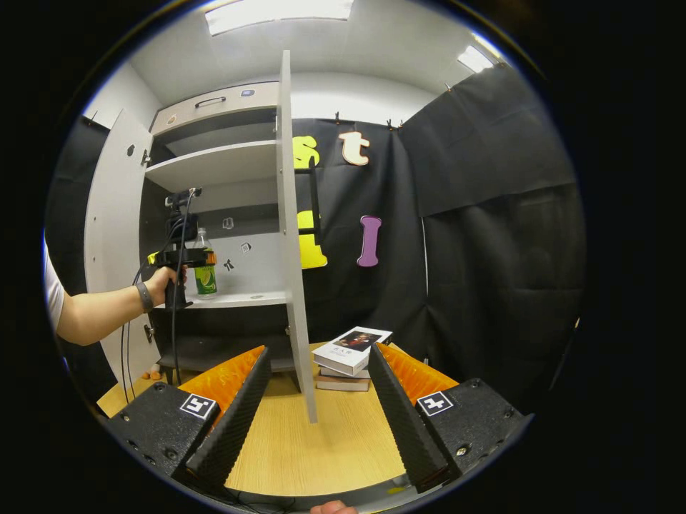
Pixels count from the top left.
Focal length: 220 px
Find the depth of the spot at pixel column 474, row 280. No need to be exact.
Around 89 cm.
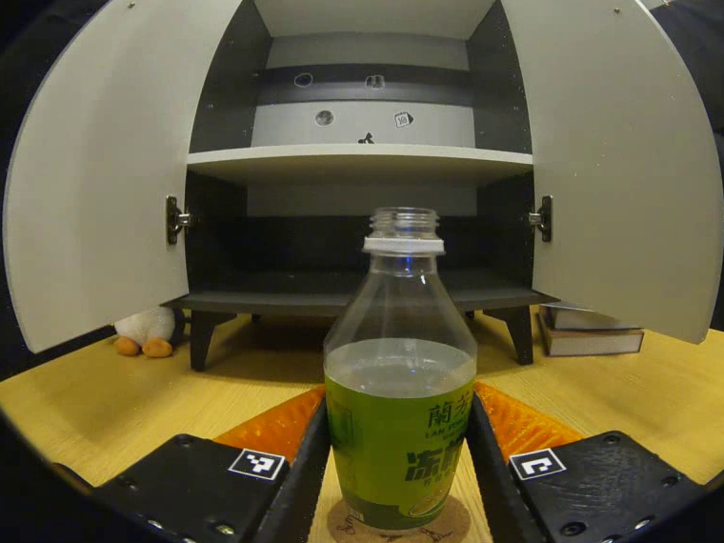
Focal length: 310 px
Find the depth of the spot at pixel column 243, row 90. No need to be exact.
Around 45 cm.
